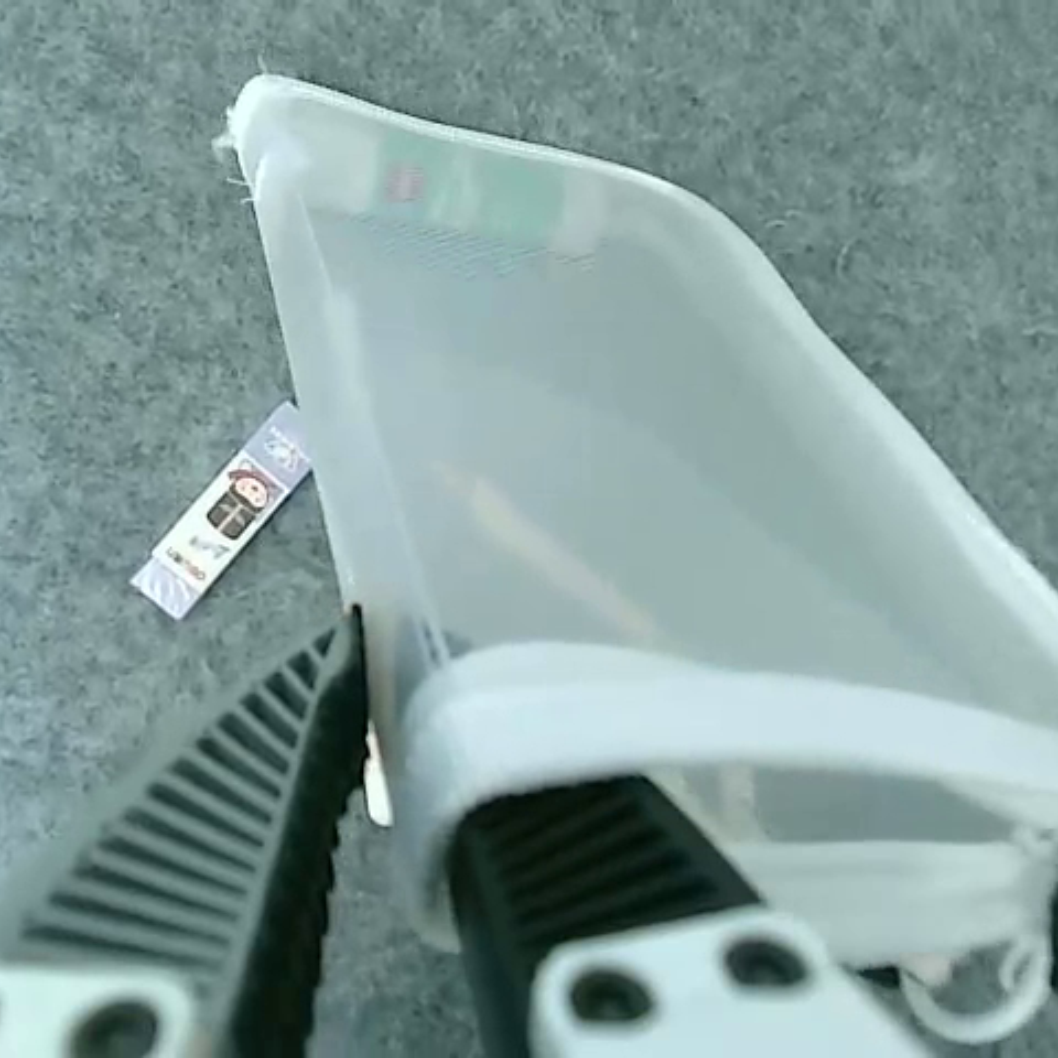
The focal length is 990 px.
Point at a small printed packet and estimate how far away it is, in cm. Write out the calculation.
Position in the image: (267, 468)
Endpoints: (205, 488), (257, 533)
Size in pixels = √((257 − 205)² + (533 − 488)²) = 69 px
True size ≈ 1.7 cm
Depth = focal length × true size ÷ size in pixels = 990 × 1.7 ÷ 69 = 24.4 cm
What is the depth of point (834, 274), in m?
0.277
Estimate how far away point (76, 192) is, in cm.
24.6
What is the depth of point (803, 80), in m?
0.274
